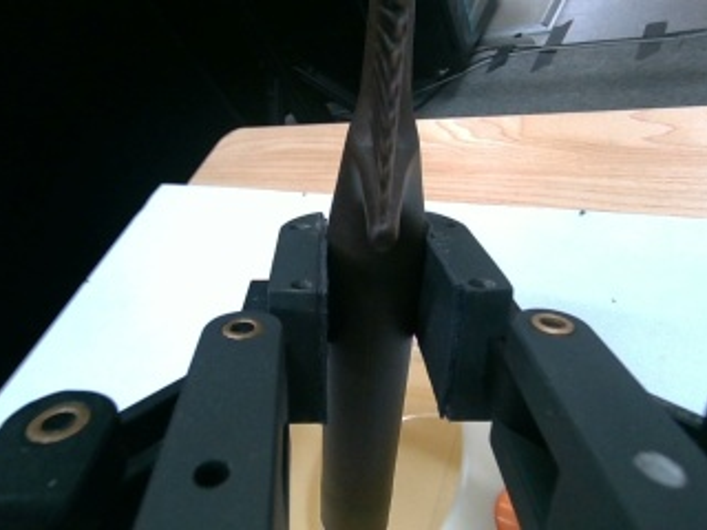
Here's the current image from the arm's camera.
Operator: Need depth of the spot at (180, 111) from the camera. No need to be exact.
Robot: 1.00 metres, roughly.
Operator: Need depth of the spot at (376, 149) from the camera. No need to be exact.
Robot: 0.09 metres, roughly.
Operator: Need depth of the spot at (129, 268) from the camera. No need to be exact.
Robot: 0.42 metres, roughly.
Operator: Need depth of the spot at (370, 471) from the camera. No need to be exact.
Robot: 0.12 metres, roughly.
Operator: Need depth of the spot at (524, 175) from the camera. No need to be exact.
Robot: 0.32 metres, roughly.
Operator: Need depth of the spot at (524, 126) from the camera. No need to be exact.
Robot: 0.35 metres, roughly.
